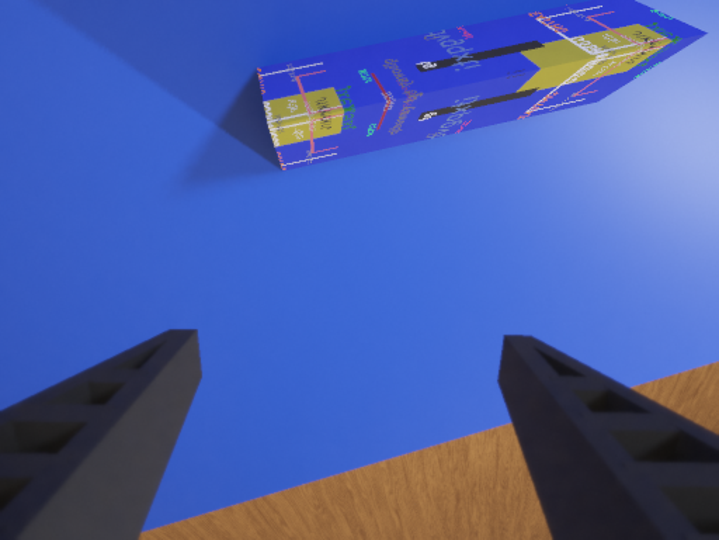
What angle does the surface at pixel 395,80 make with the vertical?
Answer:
~0°.
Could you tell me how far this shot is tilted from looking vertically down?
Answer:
~43°.
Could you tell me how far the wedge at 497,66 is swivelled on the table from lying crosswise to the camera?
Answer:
~7°.
